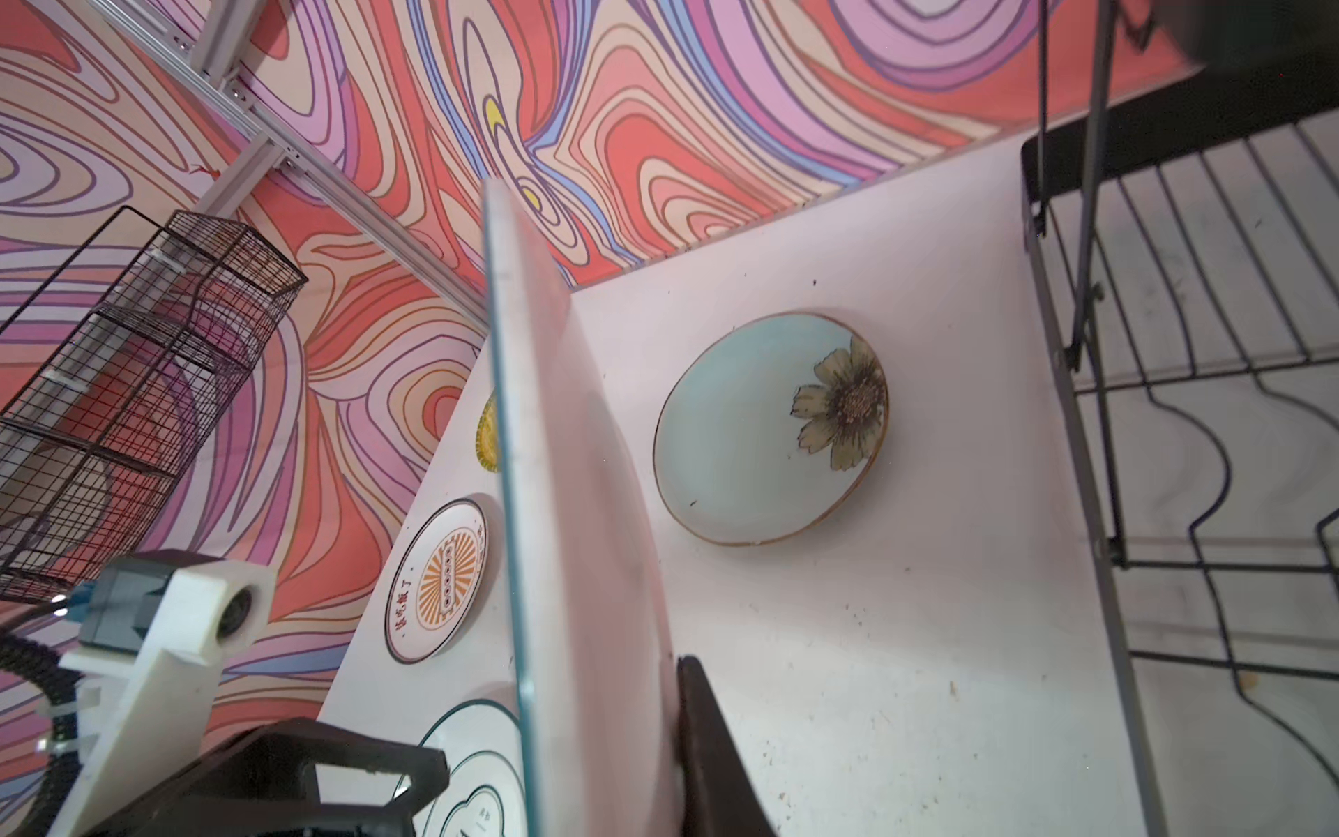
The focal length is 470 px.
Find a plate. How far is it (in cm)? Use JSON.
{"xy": [774, 416], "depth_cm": 40.1}
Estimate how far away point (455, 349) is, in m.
0.845
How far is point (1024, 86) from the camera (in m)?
0.398
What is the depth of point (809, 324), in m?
0.406
